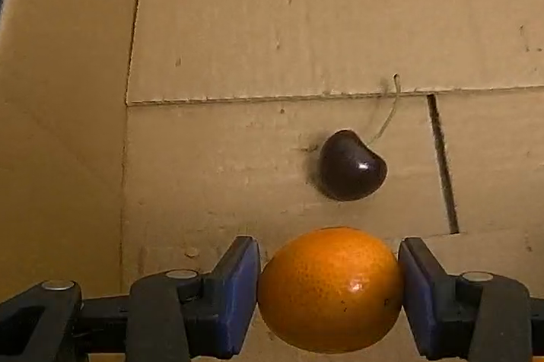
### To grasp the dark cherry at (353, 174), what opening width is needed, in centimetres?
around 2.7 cm

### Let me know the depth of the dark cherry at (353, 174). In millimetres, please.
around 209 mm

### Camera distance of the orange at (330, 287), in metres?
around 0.124 m

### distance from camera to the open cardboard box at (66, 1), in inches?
around 6.8 in

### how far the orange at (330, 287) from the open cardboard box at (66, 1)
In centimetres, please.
around 12.7 cm

